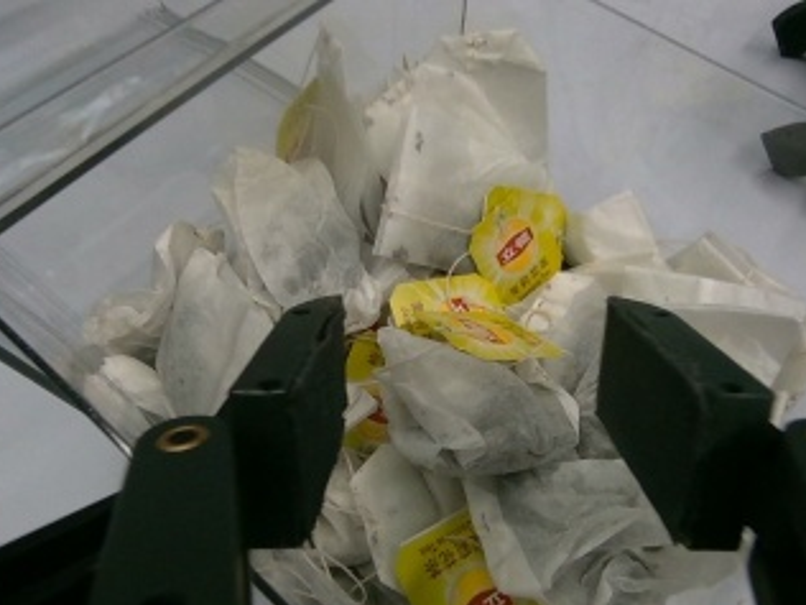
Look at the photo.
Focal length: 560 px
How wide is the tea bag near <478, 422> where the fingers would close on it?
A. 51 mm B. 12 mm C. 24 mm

C. 24 mm

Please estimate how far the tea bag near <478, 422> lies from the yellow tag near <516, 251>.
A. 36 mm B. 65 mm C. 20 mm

B. 65 mm

